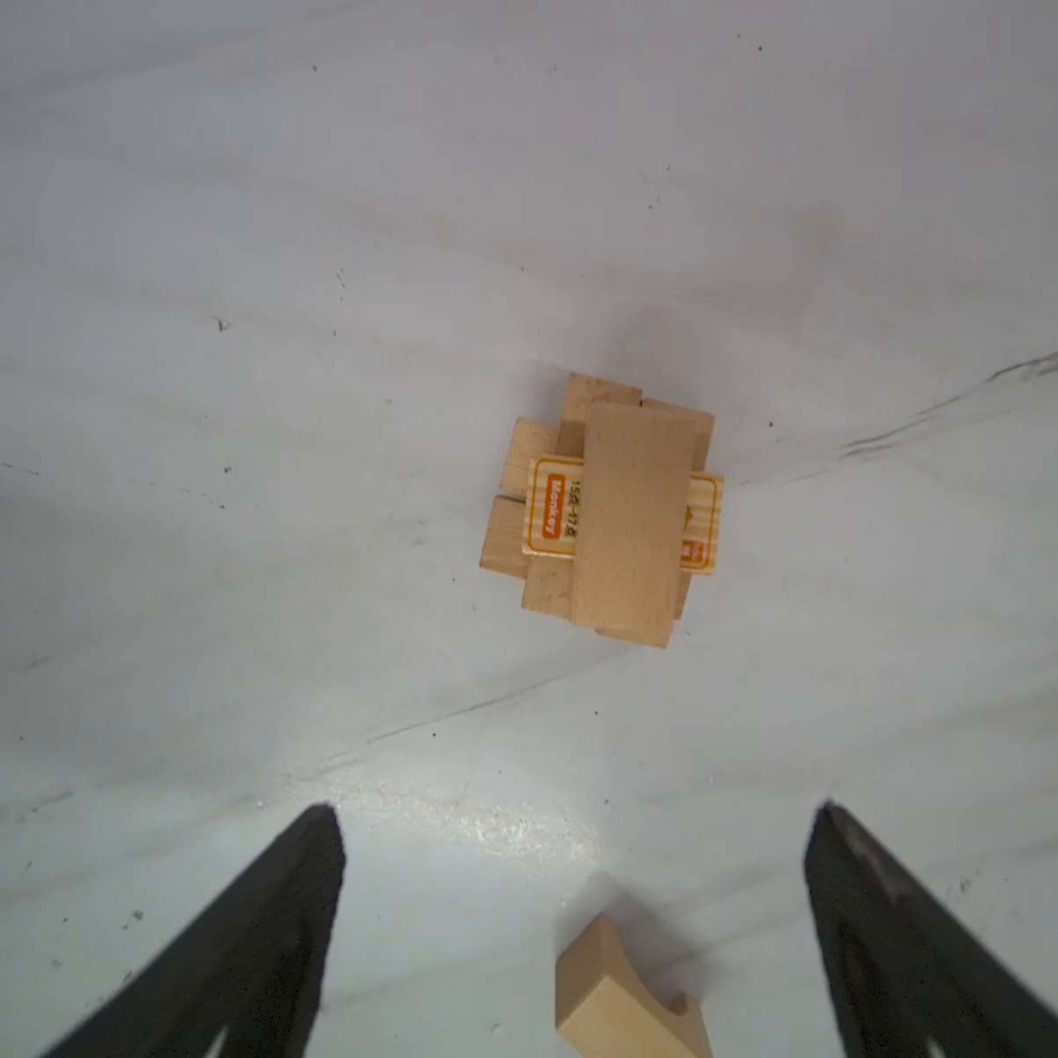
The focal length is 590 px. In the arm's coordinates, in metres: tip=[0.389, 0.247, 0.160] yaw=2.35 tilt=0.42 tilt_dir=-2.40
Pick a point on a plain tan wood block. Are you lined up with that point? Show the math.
Plain tan wood block: at (612, 1019)
Where the gripper would land: (560, 617)
Gap right in the picture: about 0.019 m
Gap up in the picture: about -0.136 m
Picture right, in the arm's axes = (cos(yaw), sin(yaw)) = (cos(2.35), sin(2.35)) = (-0.703, 0.711)
Picture up, in the arm's axes = (-sin(yaw), cos(yaw)) = (-0.711, -0.703)
Move = gap right * picture right + gap up * picture up = 0.019 * (-0.703, 0.711) + (-0.136) * (-0.711, -0.703) = (0.083, 0.109) m
Target = tip + move = (0.389, 0.247) + (0.083, 0.109) = (0.472, 0.356) m
Length of the move = sqrt(0.083^2 + 0.109^2) = 0.137 m
Lined up (within 0.02 m)? 0.137 >= 0.02, so no
